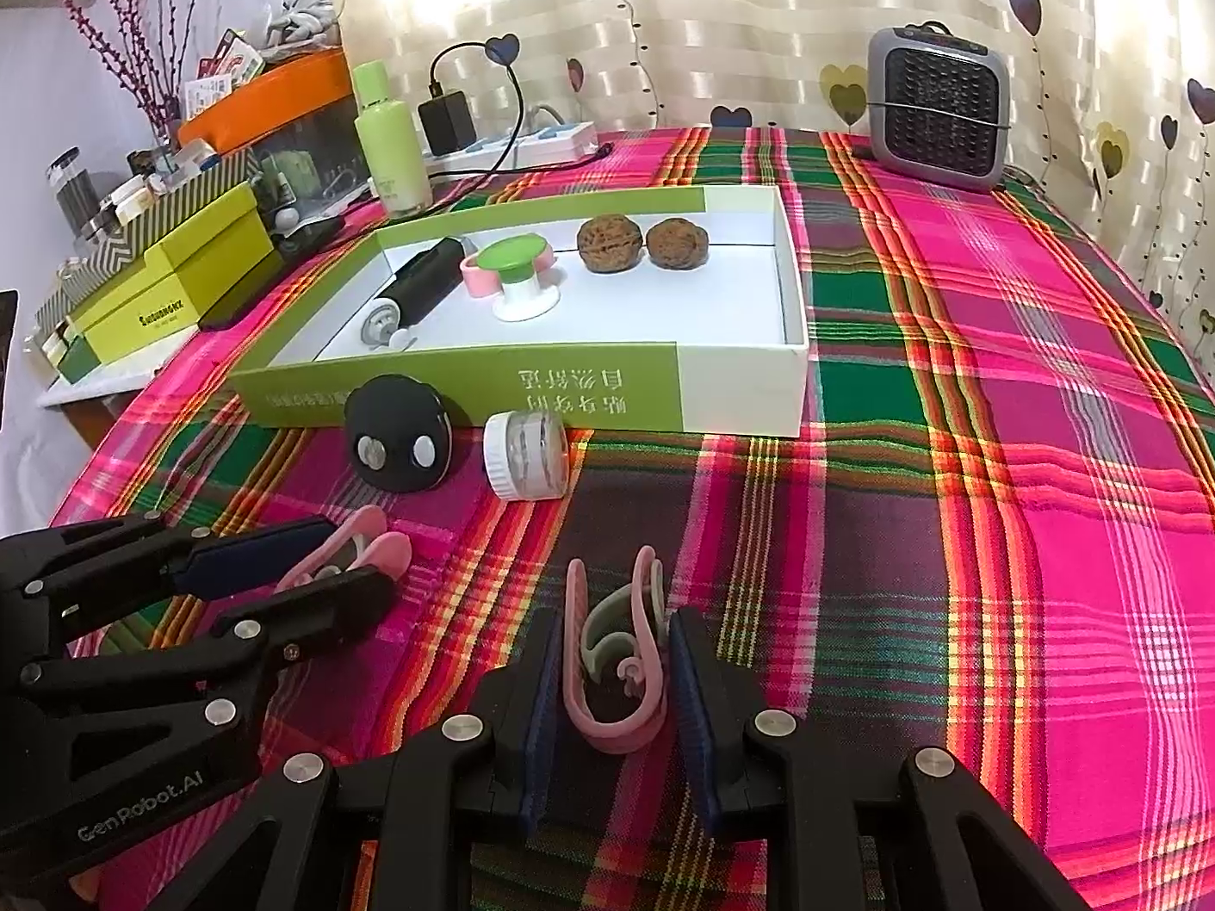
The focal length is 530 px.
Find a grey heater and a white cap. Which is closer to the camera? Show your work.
Grey heater: at (938, 91), depth ≈ 25.3 cm
White cap: at (497, 430), depth ≈ 14.8 cm
Depths: 14.8 < 25.3
Closer: white cap
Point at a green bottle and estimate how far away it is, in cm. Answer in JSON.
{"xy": [387, 138], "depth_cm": 34.4}
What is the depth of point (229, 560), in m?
0.128
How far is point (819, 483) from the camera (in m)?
0.149
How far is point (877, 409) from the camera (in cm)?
16.3
